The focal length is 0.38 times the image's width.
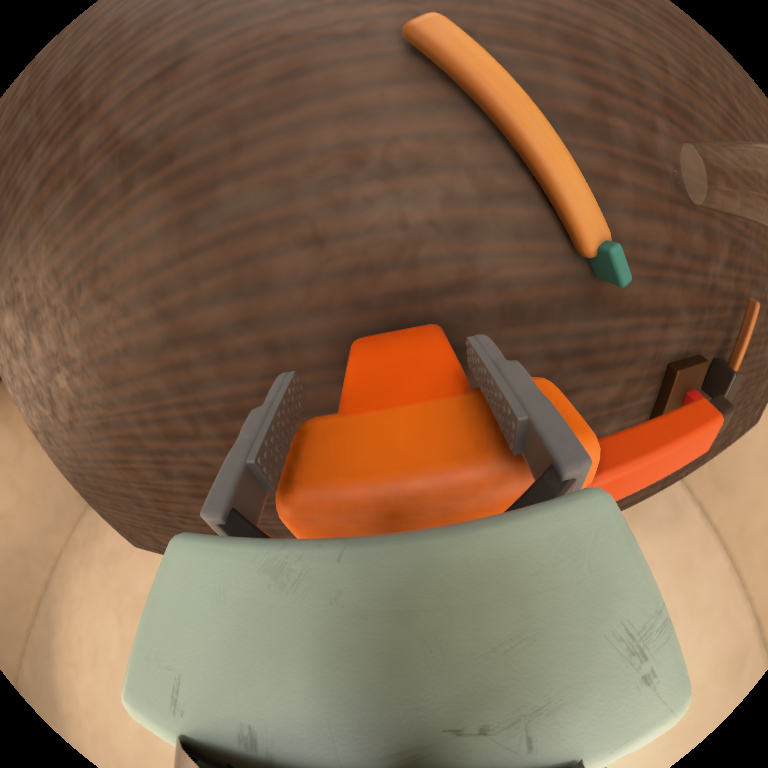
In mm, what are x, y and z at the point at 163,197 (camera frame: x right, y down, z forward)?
(-174, -147, 146)

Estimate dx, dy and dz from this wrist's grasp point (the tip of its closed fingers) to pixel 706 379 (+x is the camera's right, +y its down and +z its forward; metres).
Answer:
(0.487, 0.001, 0.102)

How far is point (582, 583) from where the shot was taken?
25 millimetres

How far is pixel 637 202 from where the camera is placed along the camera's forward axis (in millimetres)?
145

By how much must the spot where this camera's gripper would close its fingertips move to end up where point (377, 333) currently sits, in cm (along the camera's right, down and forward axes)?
(-0.4, -3.1, 8.2)

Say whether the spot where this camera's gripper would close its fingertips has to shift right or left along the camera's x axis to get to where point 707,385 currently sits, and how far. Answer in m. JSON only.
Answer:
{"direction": "right", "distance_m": 0.487}

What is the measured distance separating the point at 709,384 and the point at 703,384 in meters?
0.012

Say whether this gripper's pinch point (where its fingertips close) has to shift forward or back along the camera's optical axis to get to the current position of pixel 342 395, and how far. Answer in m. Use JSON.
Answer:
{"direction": "forward", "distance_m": 0.019}

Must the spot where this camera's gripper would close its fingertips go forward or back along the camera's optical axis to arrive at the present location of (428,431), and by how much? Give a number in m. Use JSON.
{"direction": "back", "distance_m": 0.022}

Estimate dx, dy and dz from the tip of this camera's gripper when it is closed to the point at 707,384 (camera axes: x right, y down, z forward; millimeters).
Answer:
(487, 8, 100)

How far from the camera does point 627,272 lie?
0.147 m

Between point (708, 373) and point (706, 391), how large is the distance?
27mm

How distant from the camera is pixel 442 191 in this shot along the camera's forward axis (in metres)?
0.160

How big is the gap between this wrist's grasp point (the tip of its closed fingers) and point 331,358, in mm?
102

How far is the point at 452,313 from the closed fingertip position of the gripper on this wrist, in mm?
101

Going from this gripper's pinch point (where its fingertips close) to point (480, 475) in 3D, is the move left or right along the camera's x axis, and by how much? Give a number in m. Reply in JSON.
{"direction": "right", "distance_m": 0.034}

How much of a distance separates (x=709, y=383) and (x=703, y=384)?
0.012 metres

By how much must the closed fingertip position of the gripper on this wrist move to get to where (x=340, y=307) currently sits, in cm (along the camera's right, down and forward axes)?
(-3.1, -4.8, 7.0)

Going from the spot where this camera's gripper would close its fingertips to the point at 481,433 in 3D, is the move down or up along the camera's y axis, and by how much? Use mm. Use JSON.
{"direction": "down", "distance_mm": 27}

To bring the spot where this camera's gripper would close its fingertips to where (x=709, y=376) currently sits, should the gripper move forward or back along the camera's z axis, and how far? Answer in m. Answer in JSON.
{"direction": "forward", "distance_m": 0.096}
